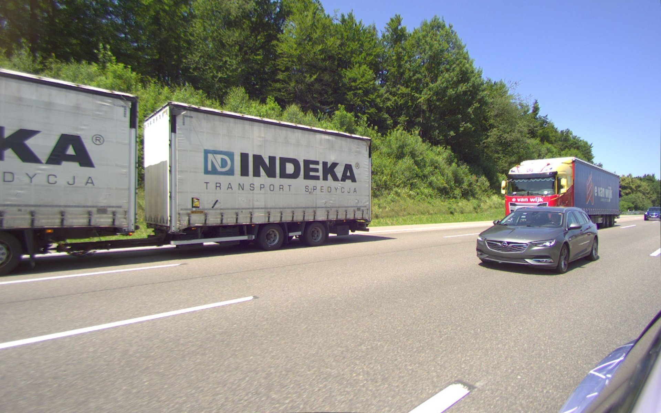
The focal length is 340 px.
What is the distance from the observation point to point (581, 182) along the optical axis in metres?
19.0

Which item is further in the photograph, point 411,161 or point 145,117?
point 411,161

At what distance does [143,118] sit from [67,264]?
3.75 meters

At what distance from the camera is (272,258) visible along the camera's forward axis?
30.0ft

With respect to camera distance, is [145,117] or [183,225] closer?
[145,117]

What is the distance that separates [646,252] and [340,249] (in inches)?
385

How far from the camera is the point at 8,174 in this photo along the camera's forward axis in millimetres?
6806

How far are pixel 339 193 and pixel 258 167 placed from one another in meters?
3.47

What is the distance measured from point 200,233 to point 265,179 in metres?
2.47

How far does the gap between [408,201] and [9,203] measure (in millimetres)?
28740

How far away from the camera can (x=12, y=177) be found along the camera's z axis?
6851 millimetres

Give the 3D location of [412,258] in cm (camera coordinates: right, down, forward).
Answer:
(235, 146, 930)

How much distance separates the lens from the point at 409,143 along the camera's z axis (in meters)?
38.4

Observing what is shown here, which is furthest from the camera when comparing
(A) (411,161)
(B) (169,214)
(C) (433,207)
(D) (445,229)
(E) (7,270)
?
(A) (411,161)

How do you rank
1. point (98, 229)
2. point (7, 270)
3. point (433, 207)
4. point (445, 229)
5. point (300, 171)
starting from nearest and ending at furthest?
1. point (7, 270)
2. point (98, 229)
3. point (300, 171)
4. point (445, 229)
5. point (433, 207)

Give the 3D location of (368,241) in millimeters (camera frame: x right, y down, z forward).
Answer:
(1686, 1466, 13495)

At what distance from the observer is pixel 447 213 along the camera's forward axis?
34.8 meters

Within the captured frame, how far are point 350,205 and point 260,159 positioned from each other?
412 centimetres

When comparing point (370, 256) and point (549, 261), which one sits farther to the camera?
point (370, 256)

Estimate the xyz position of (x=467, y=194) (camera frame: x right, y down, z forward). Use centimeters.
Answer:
(1733, -88, 4206)

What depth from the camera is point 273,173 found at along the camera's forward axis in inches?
426

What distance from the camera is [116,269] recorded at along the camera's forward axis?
7471 mm

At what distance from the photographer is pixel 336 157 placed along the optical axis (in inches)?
493
